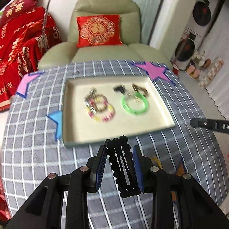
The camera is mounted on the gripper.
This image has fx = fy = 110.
distance camera the pale green armchair at (104,54)
A) 133.9 cm
B) 69.3 cm

B) 69.3 cm

Pick the nearer of the blue star at (56,120) and the red embroidered cushion at (98,30).
A) the blue star
B) the red embroidered cushion

A) the blue star

Relative to the camera, is the small black hair clip at (119,88) nearer than the black scalloped-edge metal hair clip at (123,165)?
A) No
B) Yes

A) No

Has the surface at (46,136) got more than 14 cm of space between it and the camera?
A) No
B) Yes

B) Yes

I need to know: is the surface at (81,124) over 10 cm from the camera?
A) No
B) Yes

B) Yes

From the camera's point of view, is the pink star at (151,69) more than 20 cm away?
A) No
B) Yes

B) Yes

Camera-to-surface at (87,120) range?
A) 13.0 cm
B) 27.1 cm

B) 27.1 cm

Check whether the distance from the camera to the surface at (82,57) is below 150 cm.
A) Yes
B) No

A) Yes

